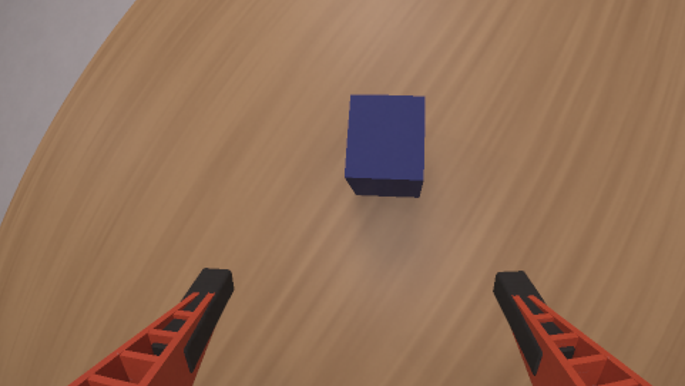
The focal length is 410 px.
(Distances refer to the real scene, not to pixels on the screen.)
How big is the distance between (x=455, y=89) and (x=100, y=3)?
1.26 metres

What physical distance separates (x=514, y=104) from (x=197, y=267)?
145 mm

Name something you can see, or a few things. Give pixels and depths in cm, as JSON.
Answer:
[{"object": "block", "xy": [386, 145], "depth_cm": 12.2}]

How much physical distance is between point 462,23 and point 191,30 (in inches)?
5.06

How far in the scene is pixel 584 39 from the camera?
15.1cm

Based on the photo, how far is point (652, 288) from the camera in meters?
0.13

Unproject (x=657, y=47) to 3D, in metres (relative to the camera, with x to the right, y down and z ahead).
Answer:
(0.151, -0.070, 0.144)

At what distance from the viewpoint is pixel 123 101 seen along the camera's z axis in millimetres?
178

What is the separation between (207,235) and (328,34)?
99 millimetres

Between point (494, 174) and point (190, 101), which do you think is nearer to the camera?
point (494, 174)

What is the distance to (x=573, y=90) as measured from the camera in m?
0.15

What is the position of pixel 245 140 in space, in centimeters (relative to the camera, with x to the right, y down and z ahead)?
(-4.0, -2.2, 16.4)

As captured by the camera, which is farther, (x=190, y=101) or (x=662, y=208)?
(x=190, y=101)

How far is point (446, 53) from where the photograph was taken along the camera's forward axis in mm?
158

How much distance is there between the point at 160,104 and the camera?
17.4 cm

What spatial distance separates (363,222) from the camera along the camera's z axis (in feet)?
0.49

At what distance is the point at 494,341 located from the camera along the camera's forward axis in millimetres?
136
